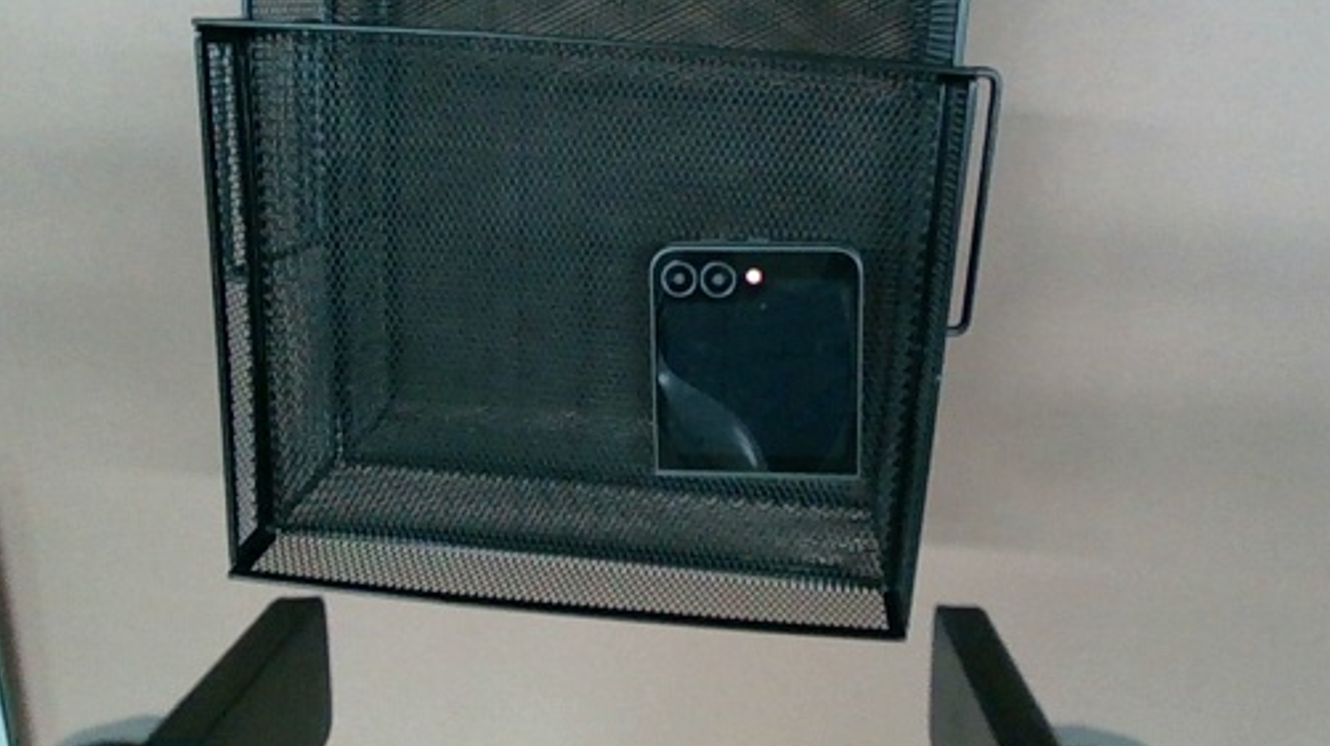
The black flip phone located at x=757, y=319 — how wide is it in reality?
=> 6.9cm, roughly.
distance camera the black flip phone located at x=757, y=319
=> Its depth is about 34.6cm.
